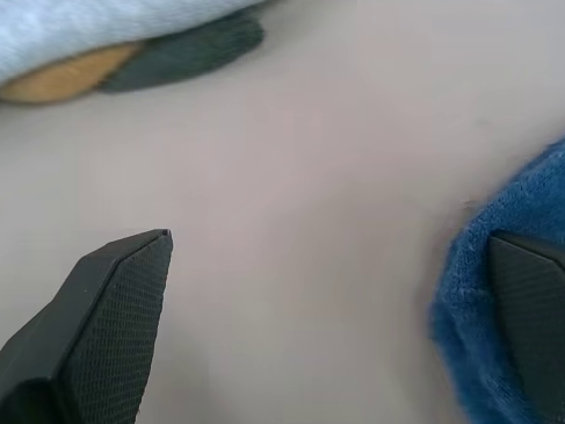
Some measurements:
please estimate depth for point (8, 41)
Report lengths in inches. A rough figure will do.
6 inches.

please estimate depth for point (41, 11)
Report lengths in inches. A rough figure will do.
6 inches.

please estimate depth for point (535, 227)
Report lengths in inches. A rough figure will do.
4 inches.

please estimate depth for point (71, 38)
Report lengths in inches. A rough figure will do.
5 inches.

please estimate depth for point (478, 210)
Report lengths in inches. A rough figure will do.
4 inches.

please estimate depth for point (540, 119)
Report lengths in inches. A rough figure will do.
5 inches.

